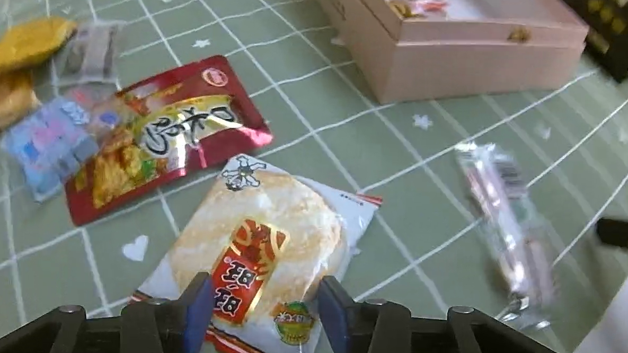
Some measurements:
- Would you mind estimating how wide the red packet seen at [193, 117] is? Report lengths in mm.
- 107 mm
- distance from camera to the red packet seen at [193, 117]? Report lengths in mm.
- 227 mm
